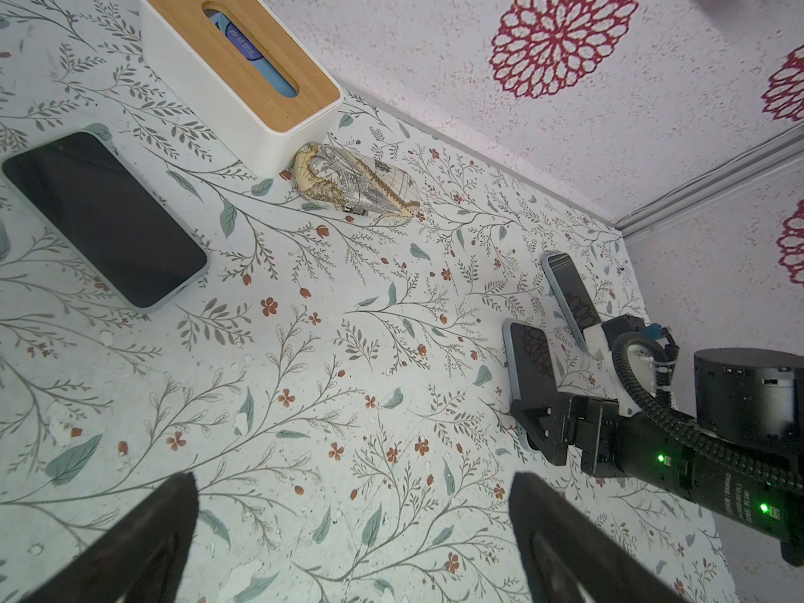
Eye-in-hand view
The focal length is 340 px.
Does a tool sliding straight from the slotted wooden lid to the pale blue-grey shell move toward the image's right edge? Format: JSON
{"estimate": "no"}
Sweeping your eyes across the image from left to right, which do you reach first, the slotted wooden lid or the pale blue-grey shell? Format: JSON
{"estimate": "the pale blue-grey shell"}
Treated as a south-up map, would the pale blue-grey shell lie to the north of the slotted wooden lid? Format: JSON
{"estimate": "yes"}
